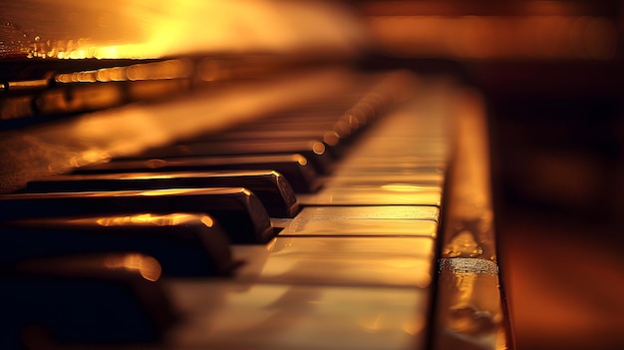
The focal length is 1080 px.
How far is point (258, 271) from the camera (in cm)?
29.1
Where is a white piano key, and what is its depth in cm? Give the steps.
Position in the image: (338, 262)
Endpoints: (234, 258), (432, 260)
Apparent size = √((432 − 234)² + (260 − 258)²) = 198 px
Actual size ≈ 5.4 cm
Distance = focal length × actual size / apparent size = 1080 × 5.4 / 198 = 29.5 cm
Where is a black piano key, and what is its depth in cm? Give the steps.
Position in the image: (148, 180)
Endpoints: (30, 182), (293, 192)
Apparent size = √((293 − 30)² + (192 − 182)²) = 263 px
Actual size ≈ 8.9 cm
Distance = focal length × actual size / apparent size = 1080 × 8.9 / 263 = 36.5 cm
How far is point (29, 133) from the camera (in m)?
0.394
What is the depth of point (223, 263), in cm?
29.0
